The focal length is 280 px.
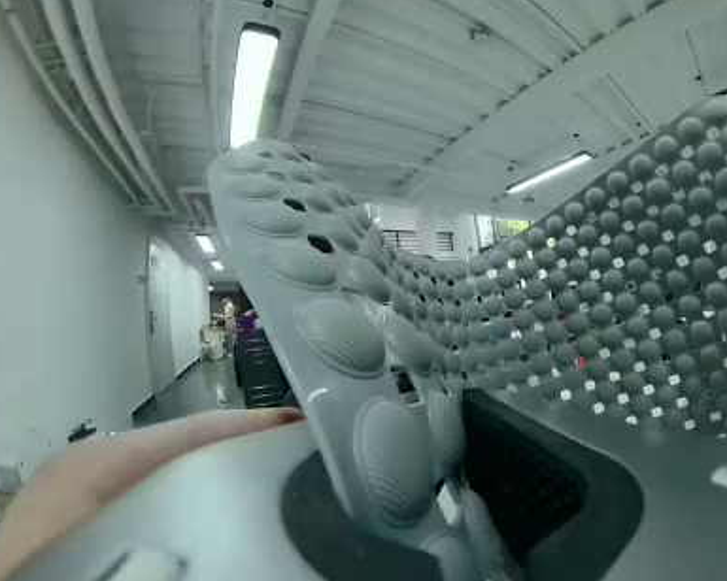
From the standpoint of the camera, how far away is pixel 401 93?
1.819 metres

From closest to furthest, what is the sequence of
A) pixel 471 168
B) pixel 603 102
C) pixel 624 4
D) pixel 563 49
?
pixel 624 4
pixel 563 49
pixel 603 102
pixel 471 168

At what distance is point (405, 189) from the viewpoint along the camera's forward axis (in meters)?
3.454

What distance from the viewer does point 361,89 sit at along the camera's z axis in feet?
5.916

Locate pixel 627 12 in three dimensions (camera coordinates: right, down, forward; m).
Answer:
(1.411, -1.659, 0.703)

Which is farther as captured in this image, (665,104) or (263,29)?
(665,104)

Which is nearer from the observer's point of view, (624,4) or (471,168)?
(624,4)

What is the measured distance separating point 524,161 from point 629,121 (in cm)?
131.5

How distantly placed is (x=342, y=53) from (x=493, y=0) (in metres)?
0.951

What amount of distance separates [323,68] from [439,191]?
2299 mm

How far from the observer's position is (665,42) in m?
0.735

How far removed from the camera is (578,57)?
1148mm

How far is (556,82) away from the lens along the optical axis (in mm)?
1359

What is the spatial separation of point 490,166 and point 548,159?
761 millimetres

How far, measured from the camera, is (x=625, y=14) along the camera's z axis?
721 mm

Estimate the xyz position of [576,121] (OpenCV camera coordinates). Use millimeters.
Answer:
(1933, -1614, 1887)

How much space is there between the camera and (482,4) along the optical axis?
98.9cm

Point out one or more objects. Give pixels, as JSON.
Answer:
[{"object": "bath mat", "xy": [667, 278]}]
